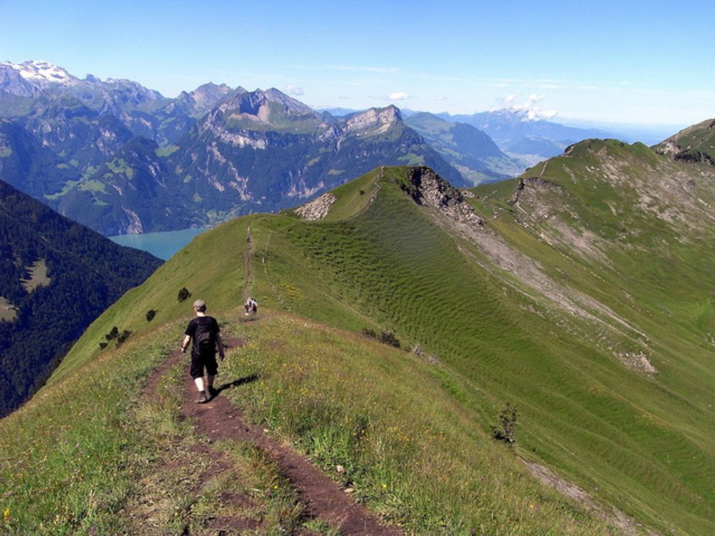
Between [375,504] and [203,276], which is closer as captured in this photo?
[375,504]

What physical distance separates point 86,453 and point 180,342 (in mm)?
11466

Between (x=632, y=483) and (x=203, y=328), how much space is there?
169 feet

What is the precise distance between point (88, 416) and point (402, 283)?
54.5 m

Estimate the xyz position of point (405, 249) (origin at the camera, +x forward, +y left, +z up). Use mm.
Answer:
(72938, -8457, 3228)

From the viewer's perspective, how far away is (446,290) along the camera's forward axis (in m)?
66.9

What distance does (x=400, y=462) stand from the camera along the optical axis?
10.4 metres

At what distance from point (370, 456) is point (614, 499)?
33.4m

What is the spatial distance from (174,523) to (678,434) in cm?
6960

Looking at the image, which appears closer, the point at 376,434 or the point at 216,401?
the point at 376,434

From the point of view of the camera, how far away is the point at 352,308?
51156 mm

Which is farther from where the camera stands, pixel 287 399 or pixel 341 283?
pixel 341 283

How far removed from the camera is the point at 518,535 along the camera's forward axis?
9062 millimetres

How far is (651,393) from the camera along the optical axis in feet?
227

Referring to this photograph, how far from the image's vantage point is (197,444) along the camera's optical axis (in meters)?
10.8

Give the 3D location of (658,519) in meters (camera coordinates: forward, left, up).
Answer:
(36.06, -26.33, -22.02)

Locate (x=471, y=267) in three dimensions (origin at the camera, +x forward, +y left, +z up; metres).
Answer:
(74.75, -20.71, 0.13)

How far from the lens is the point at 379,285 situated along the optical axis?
6175 cm

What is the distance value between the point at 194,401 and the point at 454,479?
28.0ft

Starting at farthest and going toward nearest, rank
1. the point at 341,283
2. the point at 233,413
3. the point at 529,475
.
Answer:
the point at 341,283 > the point at 529,475 > the point at 233,413

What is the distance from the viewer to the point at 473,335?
6062 centimetres

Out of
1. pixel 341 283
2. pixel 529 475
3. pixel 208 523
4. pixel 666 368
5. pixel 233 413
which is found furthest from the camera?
pixel 666 368

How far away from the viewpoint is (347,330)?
3688 centimetres
